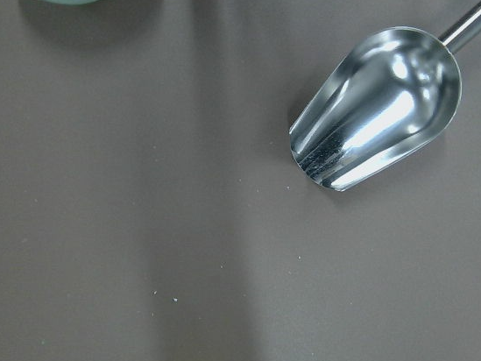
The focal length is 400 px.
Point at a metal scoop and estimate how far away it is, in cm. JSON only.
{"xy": [377, 107], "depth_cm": 33.8}
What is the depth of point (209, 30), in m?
0.365
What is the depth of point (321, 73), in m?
0.362
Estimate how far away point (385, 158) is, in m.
0.342
